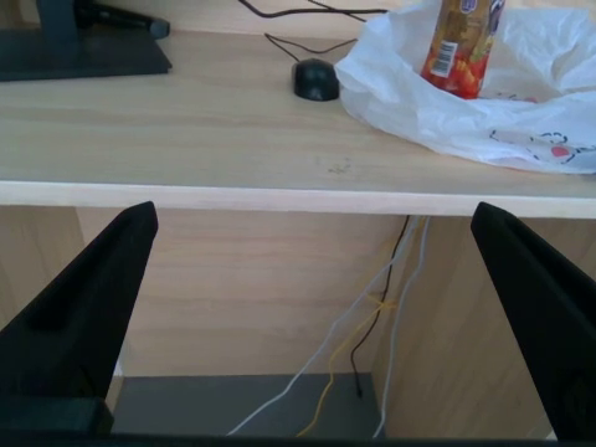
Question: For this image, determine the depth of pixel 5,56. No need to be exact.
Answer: Approximately 43 cm

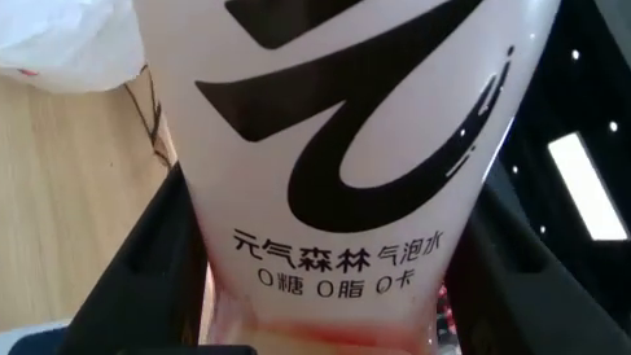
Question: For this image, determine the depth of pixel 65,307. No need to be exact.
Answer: Approximately 26 cm

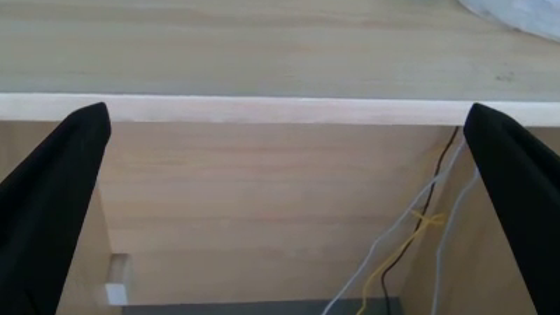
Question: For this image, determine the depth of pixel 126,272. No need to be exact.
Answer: Approximately 106 cm

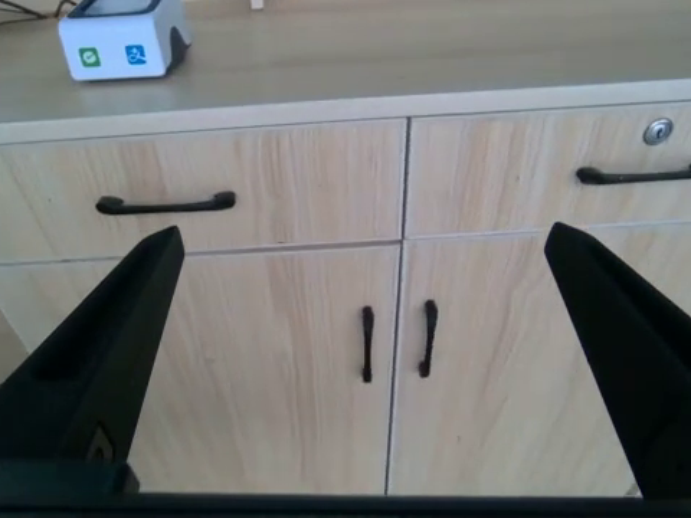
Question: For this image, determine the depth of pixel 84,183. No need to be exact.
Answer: Approximately 43 cm

